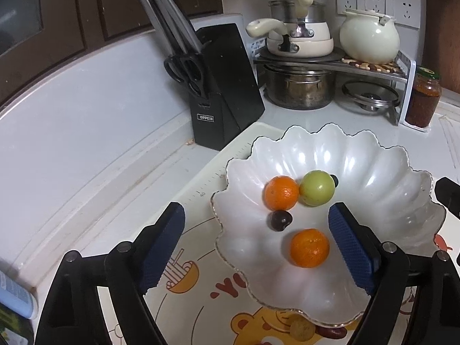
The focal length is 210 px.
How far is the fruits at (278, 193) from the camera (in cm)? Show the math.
Actual size ≈ 4.8 cm
Opposite edges: (262, 193), (299, 193)
Size in pixels = 299 - 262 = 37 px
Distance = focal length × actual size / size in pixels = 210 × 4.8 / 37 = 27.2 cm
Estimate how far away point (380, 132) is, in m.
0.423
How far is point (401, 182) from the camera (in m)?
0.253
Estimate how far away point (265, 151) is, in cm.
30.9
